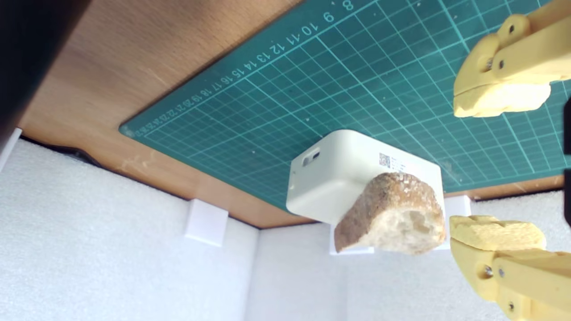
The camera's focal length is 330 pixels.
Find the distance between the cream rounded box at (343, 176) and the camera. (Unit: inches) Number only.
11.4

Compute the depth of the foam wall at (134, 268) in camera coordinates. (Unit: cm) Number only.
49.0

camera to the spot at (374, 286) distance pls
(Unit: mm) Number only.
454

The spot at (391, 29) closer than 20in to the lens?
yes

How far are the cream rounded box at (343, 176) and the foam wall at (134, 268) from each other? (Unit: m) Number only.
0.362

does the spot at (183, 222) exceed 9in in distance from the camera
yes

